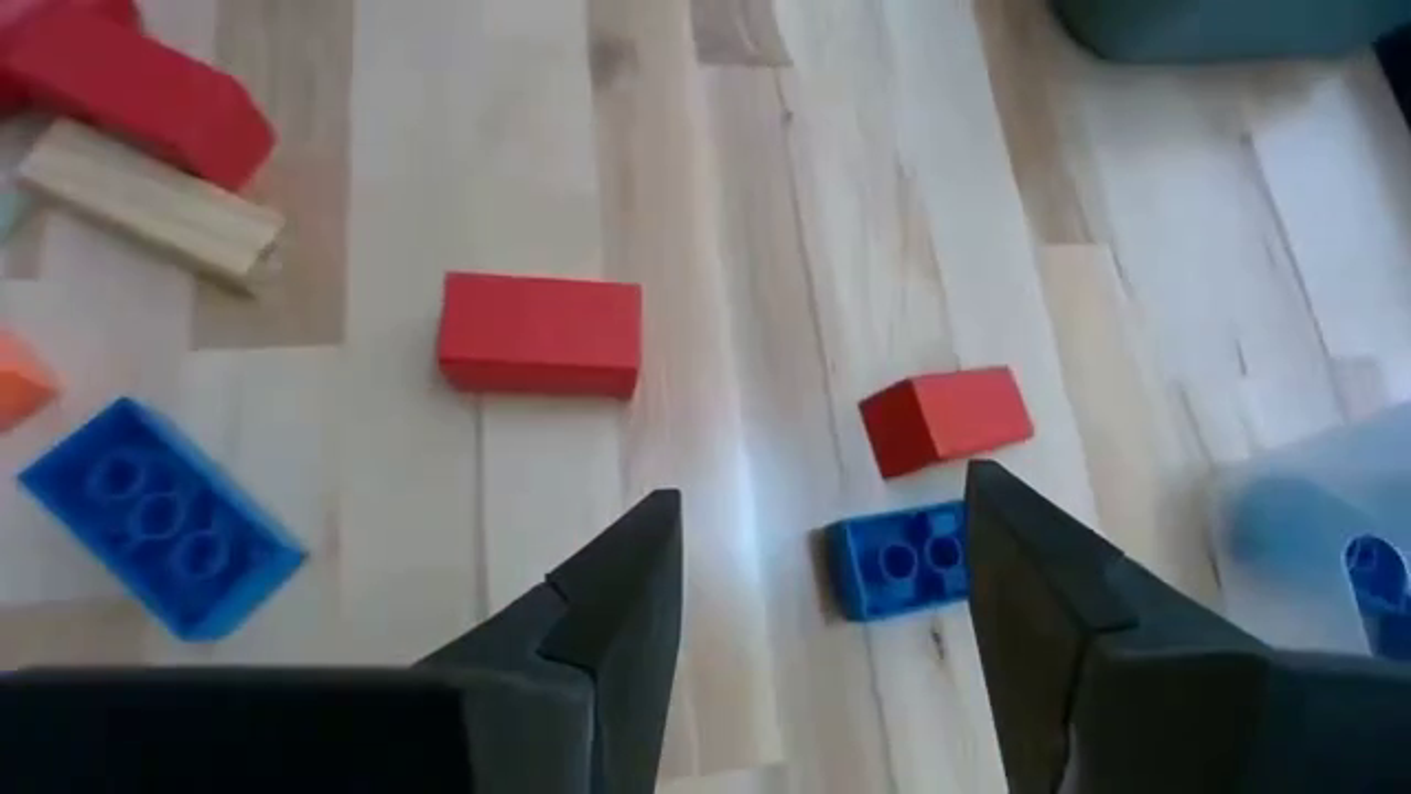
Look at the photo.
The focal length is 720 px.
Query: Trimming the image upward from its lower edge, which of the small blue block @ (898, 559) or the longer red block @ (541, 334) is the first to be trimmed off? Answer in JSON.
Result: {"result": "the small blue block"}
Query: If the small red block @ (944, 420) were nudged slightly to the left in the image, would the gap between it and the longer red block @ (541, 334) in the photo shrink? Answer in JSON.
Result: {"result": "yes"}
Query: In the camera image, the small blue block @ (898, 559) is absent from which side of the longer red block @ (541, 334): left or right? Answer in JSON.
Result: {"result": "left"}
